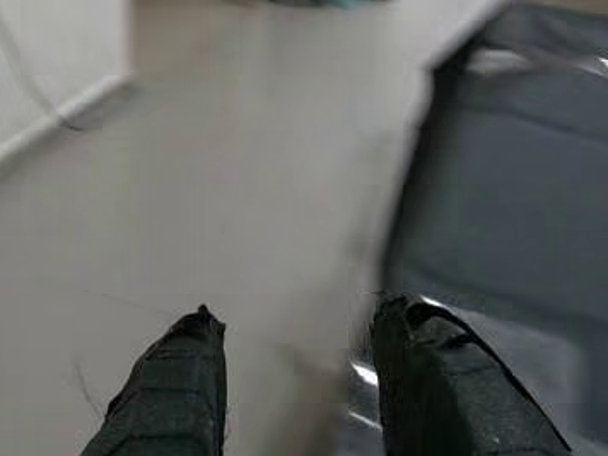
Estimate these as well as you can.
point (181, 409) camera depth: 2.8 inches
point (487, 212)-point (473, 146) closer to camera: Point (487, 212)
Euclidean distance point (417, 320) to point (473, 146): 13.2 inches
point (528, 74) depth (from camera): 20.4 inches
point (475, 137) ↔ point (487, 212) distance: 4.0 inches
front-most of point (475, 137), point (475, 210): Point (475, 210)
